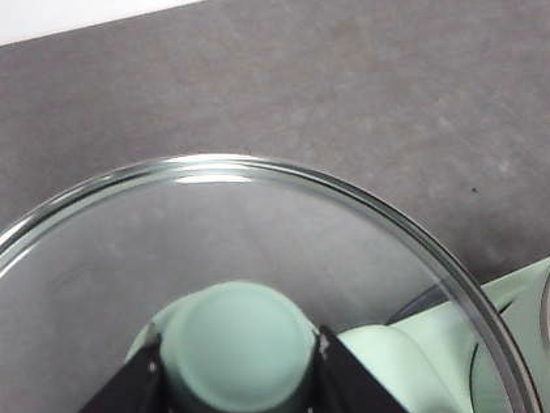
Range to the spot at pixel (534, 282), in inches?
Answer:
12.2
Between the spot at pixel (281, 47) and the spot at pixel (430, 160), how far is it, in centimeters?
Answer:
17.4
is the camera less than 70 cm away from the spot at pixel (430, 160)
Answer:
yep
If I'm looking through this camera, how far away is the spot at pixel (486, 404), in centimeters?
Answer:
31.7
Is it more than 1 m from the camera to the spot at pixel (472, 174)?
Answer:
nope
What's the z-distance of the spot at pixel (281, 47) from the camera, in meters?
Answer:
0.558
